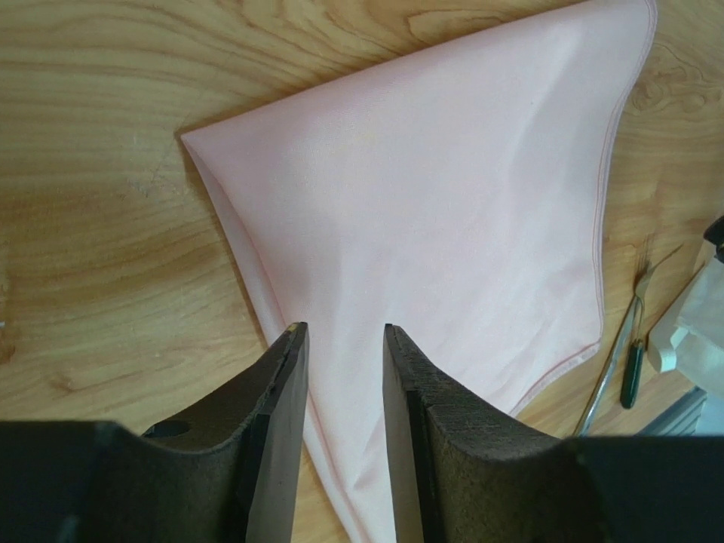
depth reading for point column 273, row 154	0.166 m
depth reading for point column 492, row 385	0.314 m
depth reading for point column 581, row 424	0.441 m
